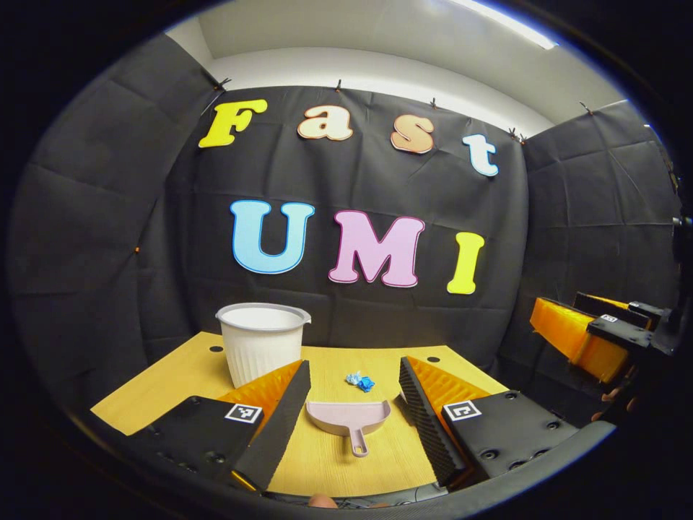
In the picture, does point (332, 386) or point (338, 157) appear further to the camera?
point (338, 157)

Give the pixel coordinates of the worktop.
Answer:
(162, 383)

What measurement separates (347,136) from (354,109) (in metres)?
0.26

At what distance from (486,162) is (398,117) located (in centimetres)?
57.1

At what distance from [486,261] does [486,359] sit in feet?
2.03

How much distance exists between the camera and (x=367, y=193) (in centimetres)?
95.1

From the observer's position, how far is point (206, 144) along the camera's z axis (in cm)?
94.4

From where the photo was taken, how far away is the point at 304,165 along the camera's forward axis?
3.140 ft

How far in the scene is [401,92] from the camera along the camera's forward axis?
42.98 inches

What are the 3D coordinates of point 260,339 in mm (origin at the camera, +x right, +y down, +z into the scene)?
(-182, 191, 439)

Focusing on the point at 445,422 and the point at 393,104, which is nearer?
the point at 445,422

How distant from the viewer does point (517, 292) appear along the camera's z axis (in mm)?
986

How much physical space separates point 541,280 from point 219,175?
168.9 cm

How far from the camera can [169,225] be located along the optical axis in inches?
32.79

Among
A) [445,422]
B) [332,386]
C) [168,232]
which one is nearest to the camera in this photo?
[445,422]

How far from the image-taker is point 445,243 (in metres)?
0.95

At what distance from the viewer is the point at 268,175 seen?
937 mm

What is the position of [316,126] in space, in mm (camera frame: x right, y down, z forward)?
(-156, -784, 999)
